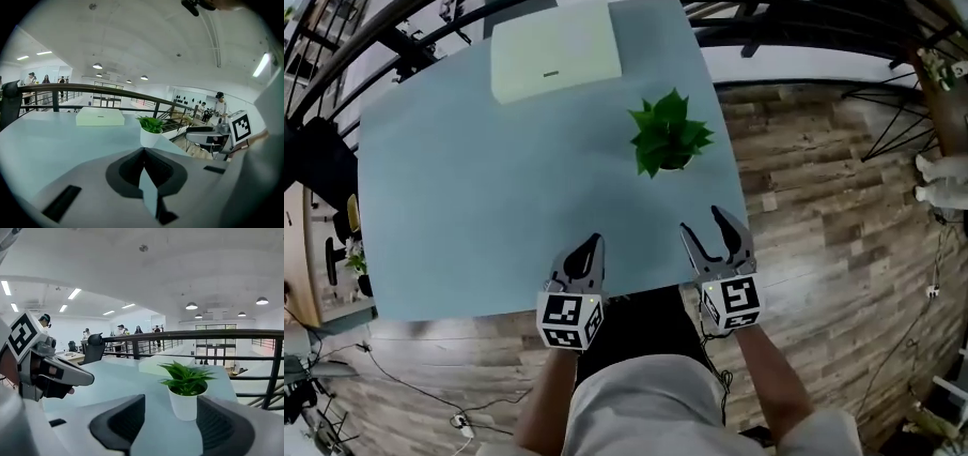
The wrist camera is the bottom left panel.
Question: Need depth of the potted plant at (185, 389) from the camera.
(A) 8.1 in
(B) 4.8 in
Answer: (A)

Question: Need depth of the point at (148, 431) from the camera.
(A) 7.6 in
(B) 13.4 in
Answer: (A)

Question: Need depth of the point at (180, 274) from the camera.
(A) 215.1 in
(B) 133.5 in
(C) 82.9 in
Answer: (B)

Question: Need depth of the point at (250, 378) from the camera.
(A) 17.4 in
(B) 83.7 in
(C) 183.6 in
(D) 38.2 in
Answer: (A)

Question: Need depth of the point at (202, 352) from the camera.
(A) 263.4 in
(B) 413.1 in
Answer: (A)

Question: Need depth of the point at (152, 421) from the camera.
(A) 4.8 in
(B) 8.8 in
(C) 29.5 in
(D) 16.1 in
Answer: (B)

